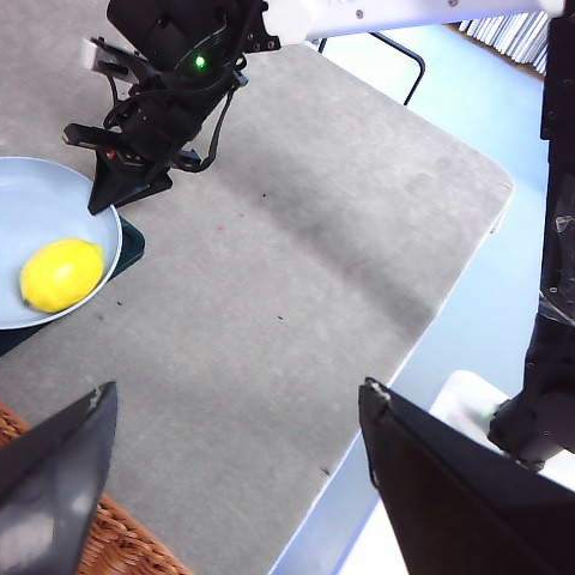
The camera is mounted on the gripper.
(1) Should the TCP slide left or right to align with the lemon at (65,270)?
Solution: Compared with the jaws, the lemon at (65,270) is off to the left.
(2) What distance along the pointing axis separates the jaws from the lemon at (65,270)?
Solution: To be level with the lemon at (65,270), the gripper must still advance 341mm.
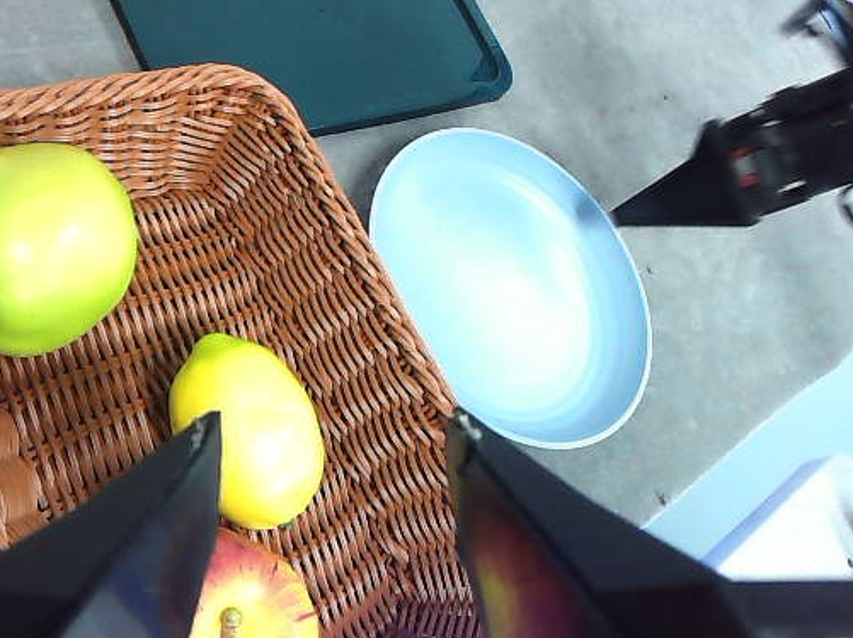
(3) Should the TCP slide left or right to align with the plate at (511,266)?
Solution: Compared with the jaws, the plate at (511,266) is off to the right.
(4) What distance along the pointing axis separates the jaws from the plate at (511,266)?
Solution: To be level with the plate at (511,266), the gripper must still advance 348mm.
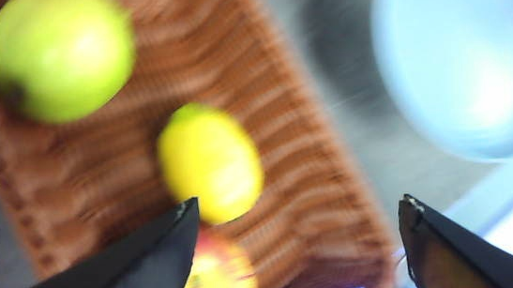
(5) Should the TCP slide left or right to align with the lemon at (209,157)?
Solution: Compared with the jaws, the lemon at (209,157) is off to the left.
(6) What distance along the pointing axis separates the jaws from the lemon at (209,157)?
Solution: To be level with the lemon at (209,157), the gripper must still advance 123mm.
